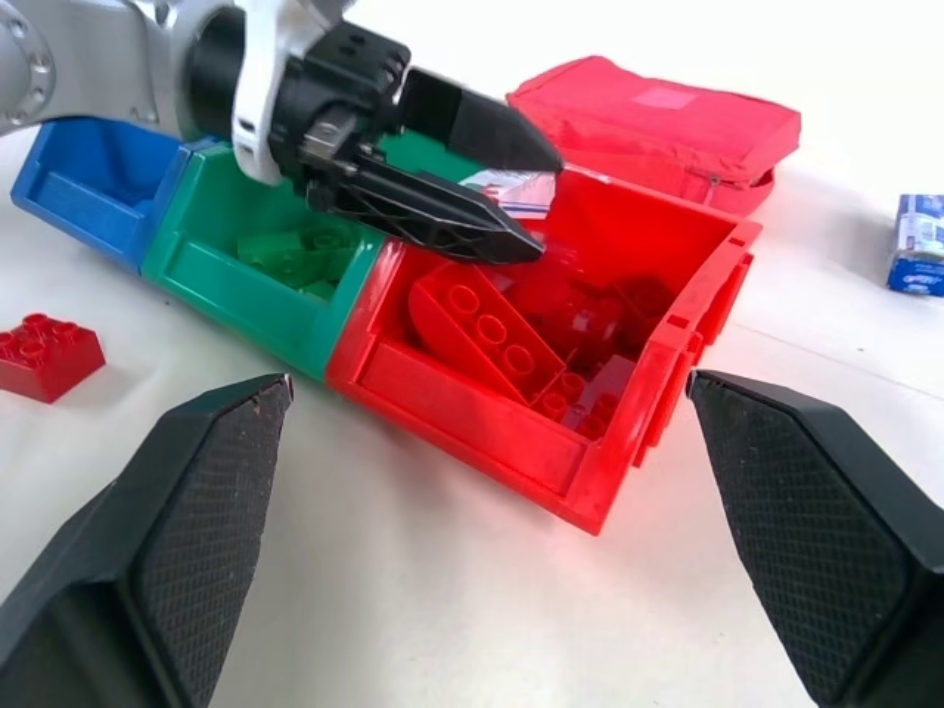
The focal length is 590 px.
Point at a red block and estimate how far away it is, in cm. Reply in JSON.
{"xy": [47, 354], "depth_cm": 24.0}
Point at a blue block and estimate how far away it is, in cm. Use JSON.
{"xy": [67, 176], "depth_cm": 30.9}
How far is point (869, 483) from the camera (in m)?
0.064
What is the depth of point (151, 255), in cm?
27.4
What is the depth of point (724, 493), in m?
0.092
